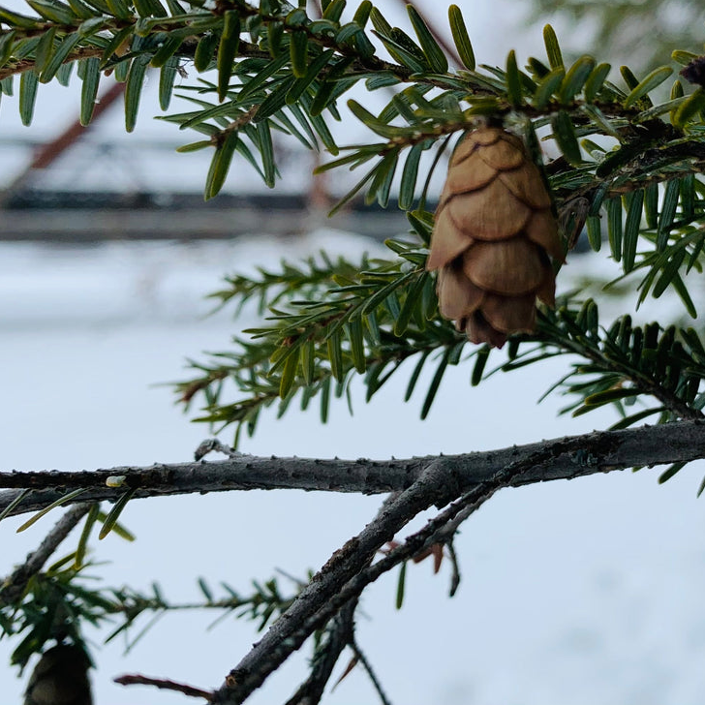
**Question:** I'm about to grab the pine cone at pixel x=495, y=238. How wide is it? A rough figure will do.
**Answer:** 12mm

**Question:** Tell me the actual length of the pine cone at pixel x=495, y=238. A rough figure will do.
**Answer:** 20mm

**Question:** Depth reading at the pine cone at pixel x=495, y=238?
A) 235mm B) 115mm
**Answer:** B

